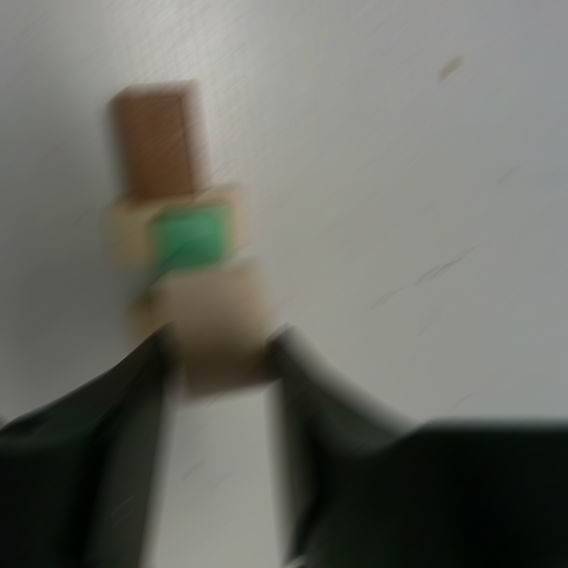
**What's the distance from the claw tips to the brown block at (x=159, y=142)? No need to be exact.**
The brown block at (x=159, y=142) lies roughly 4 in from the fingertips.

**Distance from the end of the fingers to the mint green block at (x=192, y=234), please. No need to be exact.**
The mint green block at (x=192, y=234) is located 3 in from the end effector's fingertips.

